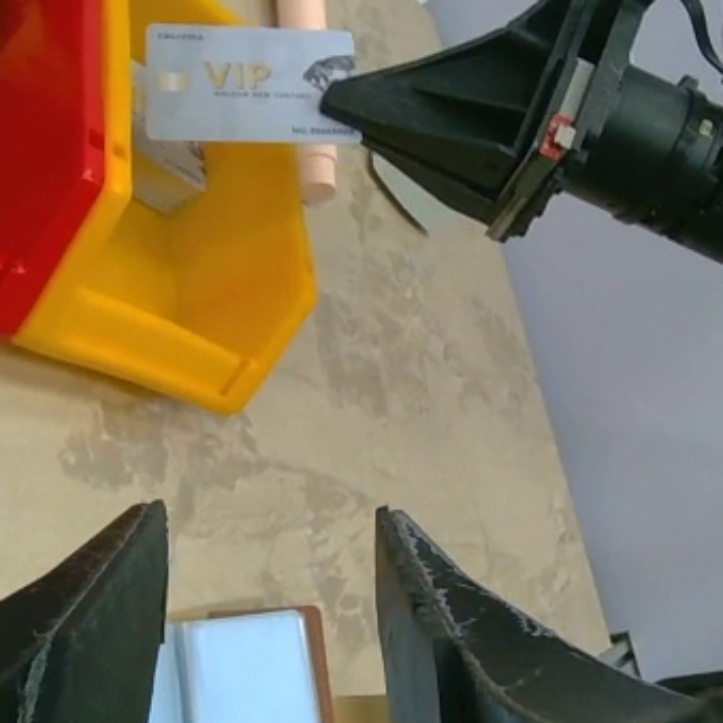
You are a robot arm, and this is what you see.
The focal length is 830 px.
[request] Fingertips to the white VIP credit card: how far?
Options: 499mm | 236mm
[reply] 236mm
